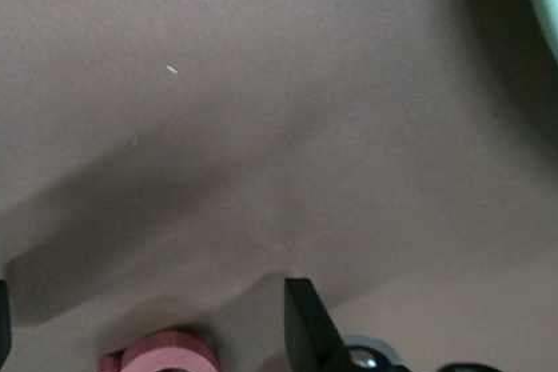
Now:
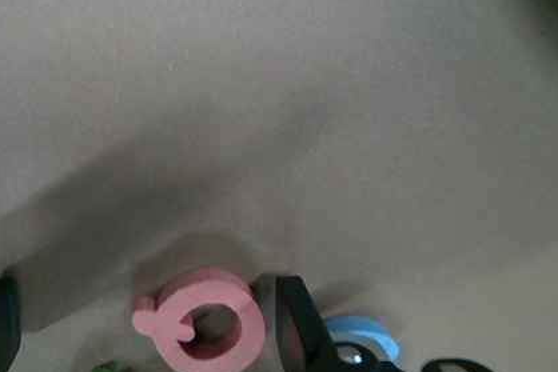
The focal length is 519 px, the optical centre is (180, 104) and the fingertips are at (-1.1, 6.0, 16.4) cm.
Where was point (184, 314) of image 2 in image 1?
out of view
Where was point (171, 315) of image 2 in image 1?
out of view
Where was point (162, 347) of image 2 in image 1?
out of view
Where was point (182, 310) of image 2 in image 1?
out of view
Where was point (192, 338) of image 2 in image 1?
out of view
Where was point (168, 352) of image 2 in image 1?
out of view
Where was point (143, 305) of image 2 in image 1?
[107, 367]
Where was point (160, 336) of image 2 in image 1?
out of view
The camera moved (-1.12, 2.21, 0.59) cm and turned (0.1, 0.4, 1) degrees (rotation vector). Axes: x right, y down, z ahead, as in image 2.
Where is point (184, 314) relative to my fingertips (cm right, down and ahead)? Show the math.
In image 1: out of view, so can't triangulate
Depth by eye ≈ 14.7 cm
Right of the camera = (x − centre x) × depth / focal length = (184 − 180) × 14.7 / 519 = 0.1 cm
Down from the camera = (y − centre y) × depth / focal length = (314 − 104) × 14.7 / 519 = 5.9 cm
Offset = (right, down, depth) − fingertips = (0.1, 5.9, 14.7) − (-1.1, 6.0, 16.4) = (1.2, -0.1, -1.7) cm
Would the fingertips close on that exact spot? yes
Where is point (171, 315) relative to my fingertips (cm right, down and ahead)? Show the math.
In image 1: out of view, so can't triangulate
Depth by eye ≈ 14.7 cm
Right of the camera = (x − centre x) × depth / focal length = (171 − 180) × 14.7 / 519 = -0.3 cm
Down from the camera = (y − centre y) × depth / focal length = (315 − 104) × 14.7 / 519 = 6.0 cm
Offset = (right, down, depth) − fingertips = (-0.3, 6.0, 14.7) − (-1.1, 6.0, 16.4) = (0.8, 0.0, -1.7) cm
Would the fingertips close on that exact spot? yes
